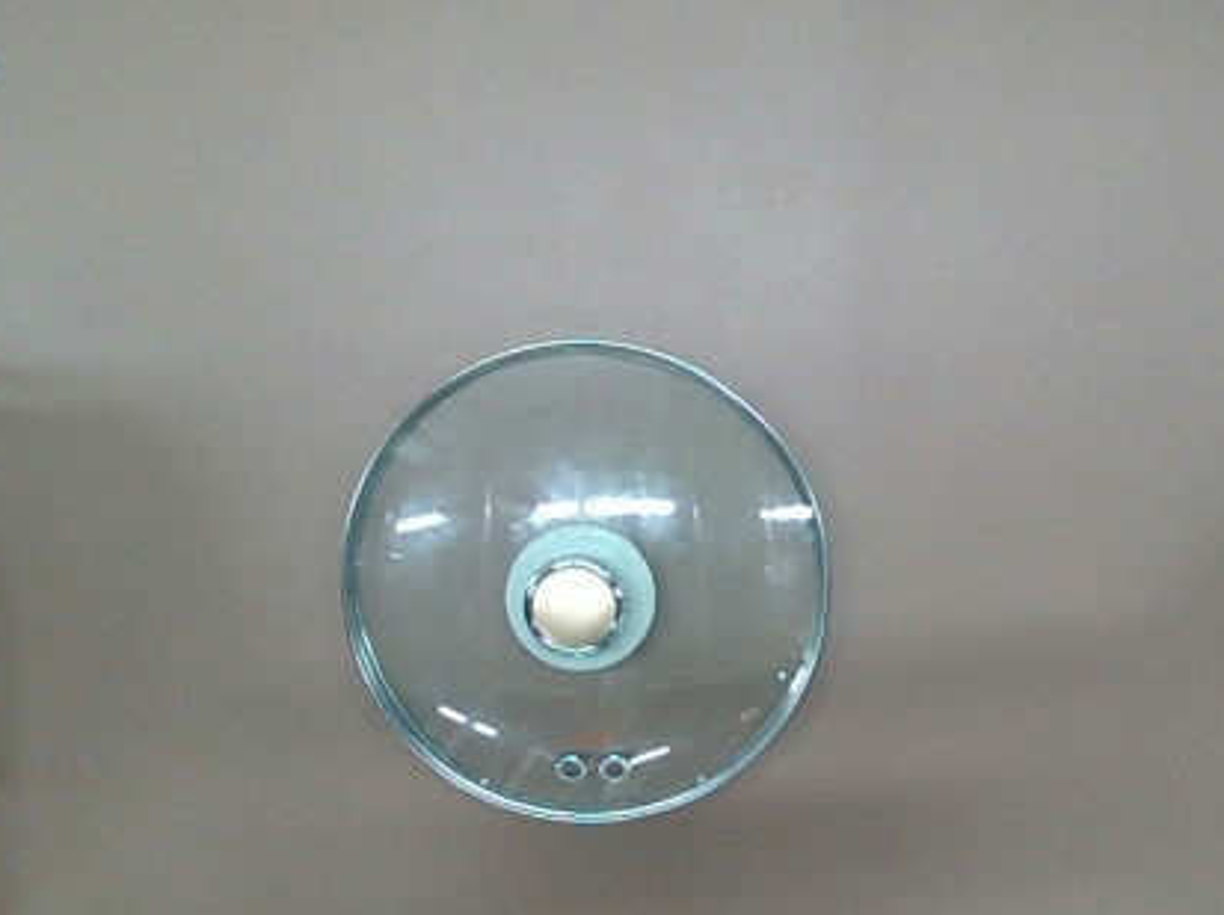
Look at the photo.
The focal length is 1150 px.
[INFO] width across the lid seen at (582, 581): 23.8 cm
